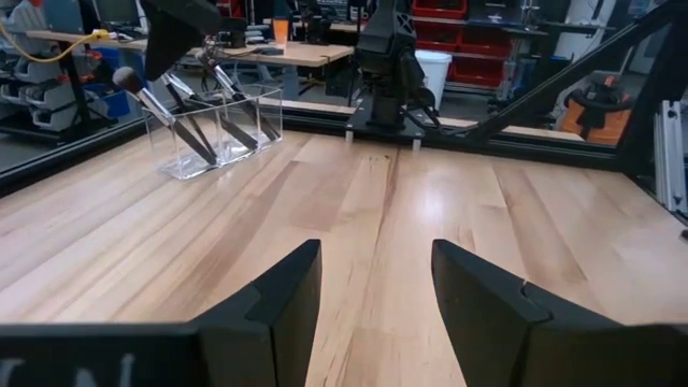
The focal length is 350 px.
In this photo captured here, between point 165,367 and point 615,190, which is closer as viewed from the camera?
point 165,367

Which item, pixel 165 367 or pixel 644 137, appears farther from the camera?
pixel 644 137

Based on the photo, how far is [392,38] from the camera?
48.2 cm

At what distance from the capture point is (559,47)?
305.5 cm

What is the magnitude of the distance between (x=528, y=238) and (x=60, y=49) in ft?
9.33

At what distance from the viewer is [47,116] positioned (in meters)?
2.36

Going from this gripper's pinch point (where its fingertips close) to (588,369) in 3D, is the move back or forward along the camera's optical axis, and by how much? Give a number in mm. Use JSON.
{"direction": "back", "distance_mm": 63}

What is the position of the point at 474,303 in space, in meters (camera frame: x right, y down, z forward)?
(0.029, 0.024, 0.078)

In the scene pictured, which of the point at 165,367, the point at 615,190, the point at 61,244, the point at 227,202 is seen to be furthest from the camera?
the point at 615,190

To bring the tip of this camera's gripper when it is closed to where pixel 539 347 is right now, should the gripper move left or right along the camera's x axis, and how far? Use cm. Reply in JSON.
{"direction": "right", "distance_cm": 2.1}

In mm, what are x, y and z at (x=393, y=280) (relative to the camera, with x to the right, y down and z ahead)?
(39, 69, 287)

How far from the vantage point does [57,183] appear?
0.39 m

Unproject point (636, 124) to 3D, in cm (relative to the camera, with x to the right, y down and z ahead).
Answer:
(40.9, -10.2, 48.5)

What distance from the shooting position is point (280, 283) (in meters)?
0.07

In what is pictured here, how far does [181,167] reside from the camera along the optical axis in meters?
0.42

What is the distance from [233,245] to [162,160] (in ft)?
0.61

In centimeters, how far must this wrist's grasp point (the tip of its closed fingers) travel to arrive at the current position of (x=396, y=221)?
25.7

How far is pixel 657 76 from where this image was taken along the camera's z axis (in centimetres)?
45.2

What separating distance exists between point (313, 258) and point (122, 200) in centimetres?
36.0

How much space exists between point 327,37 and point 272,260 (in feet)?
7.62

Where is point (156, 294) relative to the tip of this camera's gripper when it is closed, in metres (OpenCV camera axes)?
(-0.152, 0.053, 0.148)

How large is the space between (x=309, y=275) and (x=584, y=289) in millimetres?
298

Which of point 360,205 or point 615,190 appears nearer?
point 360,205

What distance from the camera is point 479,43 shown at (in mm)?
3377

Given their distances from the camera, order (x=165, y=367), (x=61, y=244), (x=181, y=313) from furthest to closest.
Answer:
(x=61, y=244)
(x=181, y=313)
(x=165, y=367)

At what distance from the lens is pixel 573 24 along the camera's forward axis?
2.97 metres

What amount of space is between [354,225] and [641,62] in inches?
17.44
